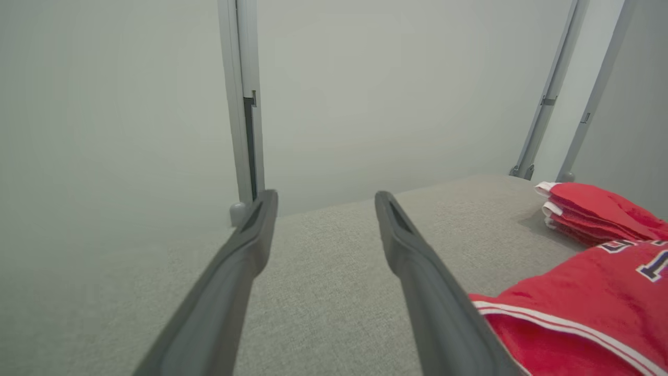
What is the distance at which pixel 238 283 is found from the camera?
0.066 meters

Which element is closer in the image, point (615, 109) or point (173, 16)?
point (173, 16)

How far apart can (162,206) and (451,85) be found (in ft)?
2.691

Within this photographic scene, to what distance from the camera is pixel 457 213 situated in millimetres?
380

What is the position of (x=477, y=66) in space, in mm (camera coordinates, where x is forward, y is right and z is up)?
(755, 435, 342)

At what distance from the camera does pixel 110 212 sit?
1.691ft

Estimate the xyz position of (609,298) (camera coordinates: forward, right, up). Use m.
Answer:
(0.194, 0.224, -0.096)

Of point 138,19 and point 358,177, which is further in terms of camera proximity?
point 358,177

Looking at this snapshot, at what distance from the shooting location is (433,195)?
446 mm

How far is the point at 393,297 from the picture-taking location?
231 millimetres

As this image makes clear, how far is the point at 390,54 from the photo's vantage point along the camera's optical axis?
0.627 m

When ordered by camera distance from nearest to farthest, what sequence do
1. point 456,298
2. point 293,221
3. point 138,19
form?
point 456,298
point 293,221
point 138,19

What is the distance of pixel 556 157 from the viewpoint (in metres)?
0.975

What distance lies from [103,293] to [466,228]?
16.26 inches

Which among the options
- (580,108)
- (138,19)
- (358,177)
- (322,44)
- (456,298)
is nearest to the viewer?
(456,298)

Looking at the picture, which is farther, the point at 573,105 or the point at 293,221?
the point at 573,105

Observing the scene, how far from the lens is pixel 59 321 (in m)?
0.201

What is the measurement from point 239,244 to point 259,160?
0.556 meters

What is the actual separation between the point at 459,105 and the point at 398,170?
0.910 feet

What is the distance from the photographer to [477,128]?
865 mm

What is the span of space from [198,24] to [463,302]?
57.0 cm

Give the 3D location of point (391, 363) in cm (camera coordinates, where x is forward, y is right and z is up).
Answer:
(18.0, 4.2, -13.1)

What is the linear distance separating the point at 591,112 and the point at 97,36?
4.509 ft
